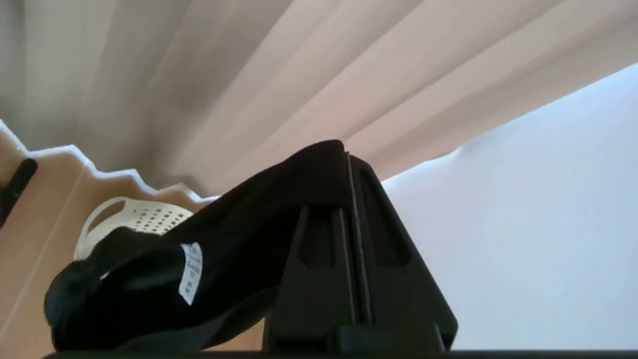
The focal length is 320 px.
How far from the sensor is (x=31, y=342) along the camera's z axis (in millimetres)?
872

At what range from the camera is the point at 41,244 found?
94.6cm

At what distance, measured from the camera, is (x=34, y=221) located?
951mm
